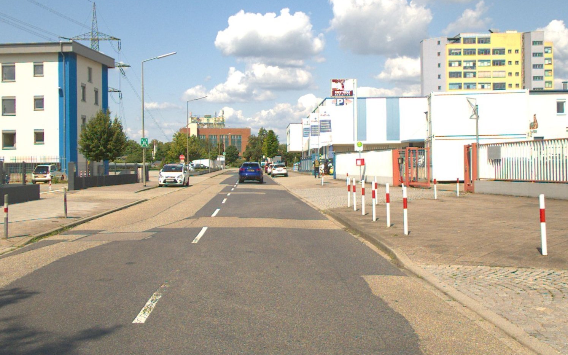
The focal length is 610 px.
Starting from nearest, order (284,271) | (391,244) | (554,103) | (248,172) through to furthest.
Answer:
(284,271), (391,244), (248,172), (554,103)

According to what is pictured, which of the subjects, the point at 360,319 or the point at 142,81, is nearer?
the point at 360,319

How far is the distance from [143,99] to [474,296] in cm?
3698

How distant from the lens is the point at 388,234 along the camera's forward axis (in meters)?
13.3

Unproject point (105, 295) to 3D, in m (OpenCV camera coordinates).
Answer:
(-2.23, 1.40, 7.63)

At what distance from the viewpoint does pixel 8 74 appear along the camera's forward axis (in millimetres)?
58617

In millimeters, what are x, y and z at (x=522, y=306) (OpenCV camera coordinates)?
(2693, 1387, 7095)

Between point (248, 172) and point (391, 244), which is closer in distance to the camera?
point (391, 244)

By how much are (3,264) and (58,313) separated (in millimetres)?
4541

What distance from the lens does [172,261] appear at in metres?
10.4

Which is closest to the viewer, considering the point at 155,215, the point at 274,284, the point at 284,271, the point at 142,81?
the point at 274,284

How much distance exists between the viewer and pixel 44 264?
10.3m

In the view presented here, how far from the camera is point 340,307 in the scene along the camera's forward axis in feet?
23.0

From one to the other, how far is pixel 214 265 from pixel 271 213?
1071 centimetres

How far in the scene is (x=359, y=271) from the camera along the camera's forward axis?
31.2 ft

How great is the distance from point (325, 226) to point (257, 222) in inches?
84.9

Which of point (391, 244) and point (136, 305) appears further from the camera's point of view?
point (391, 244)

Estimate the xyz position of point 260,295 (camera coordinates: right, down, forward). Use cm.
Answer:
(-28, 138, 755)

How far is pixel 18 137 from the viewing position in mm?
56909

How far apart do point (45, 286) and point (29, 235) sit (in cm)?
655

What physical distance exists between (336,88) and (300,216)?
2564 cm

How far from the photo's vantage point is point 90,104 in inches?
2453

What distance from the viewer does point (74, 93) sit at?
5783cm
